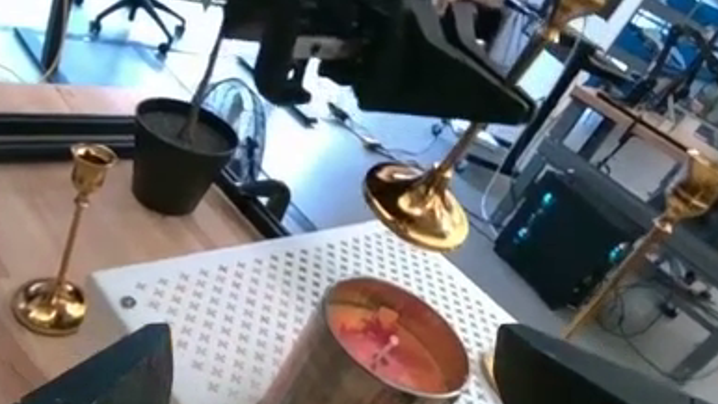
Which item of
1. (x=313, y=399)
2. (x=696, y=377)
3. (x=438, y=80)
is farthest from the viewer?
(x=696, y=377)

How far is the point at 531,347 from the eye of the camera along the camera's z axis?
0.10 m

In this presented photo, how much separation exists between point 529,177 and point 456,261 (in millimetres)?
790

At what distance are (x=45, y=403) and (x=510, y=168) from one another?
3.83m

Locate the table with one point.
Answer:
(53, 242)

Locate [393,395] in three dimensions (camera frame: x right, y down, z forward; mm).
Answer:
(14, 79, 245)

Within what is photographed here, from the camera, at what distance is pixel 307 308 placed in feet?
1.34

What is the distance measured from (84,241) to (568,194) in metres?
2.70

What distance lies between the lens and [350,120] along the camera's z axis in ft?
12.44

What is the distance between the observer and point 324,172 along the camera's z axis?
10.058ft

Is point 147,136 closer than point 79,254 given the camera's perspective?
No

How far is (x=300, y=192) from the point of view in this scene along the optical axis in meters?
2.78

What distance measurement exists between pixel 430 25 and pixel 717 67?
139.52 inches

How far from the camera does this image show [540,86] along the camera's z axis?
3.81 m

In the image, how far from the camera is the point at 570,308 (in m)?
3.00

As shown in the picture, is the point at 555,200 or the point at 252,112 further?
the point at 555,200

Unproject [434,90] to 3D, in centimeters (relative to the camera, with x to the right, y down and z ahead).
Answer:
(3.7, -5.6, 31.3)

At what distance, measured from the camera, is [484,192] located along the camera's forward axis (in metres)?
3.74
